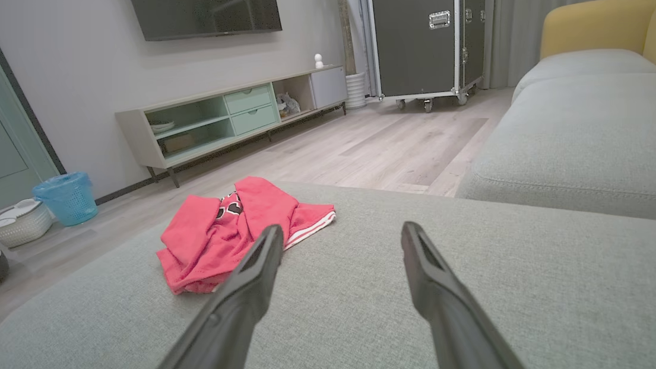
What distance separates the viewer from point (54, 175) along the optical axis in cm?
173.0

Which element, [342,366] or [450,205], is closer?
[342,366]

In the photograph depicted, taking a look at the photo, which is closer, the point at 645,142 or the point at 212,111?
the point at 645,142

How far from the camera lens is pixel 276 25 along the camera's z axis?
8.803 ft

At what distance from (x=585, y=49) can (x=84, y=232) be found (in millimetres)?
3345

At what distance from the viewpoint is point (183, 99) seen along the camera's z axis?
74.72 inches

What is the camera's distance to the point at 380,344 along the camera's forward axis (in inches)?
7.75

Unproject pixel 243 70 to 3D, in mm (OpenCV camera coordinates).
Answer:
(-714, -955, 2571)

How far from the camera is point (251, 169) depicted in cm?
197.5

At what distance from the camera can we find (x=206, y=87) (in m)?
2.342

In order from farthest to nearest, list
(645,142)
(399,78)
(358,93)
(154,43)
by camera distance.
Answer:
(358,93) > (399,78) > (154,43) > (645,142)

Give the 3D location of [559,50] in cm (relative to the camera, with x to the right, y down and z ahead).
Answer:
(169.4, -98.3, 210.9)

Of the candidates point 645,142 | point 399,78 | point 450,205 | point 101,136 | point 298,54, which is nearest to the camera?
point 450,205

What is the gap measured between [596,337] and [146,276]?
0.433 m

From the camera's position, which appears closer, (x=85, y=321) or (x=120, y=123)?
(x=85, y=321)

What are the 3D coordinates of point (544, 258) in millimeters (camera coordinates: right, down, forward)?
(189, 65, 241)

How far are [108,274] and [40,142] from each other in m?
1.863

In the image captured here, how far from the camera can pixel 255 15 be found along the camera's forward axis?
2.502 m

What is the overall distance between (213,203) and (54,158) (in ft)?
6.252

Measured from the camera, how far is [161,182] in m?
2.100

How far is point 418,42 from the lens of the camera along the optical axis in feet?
7.900

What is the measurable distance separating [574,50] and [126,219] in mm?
3098

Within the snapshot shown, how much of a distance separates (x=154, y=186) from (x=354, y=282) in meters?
2.174
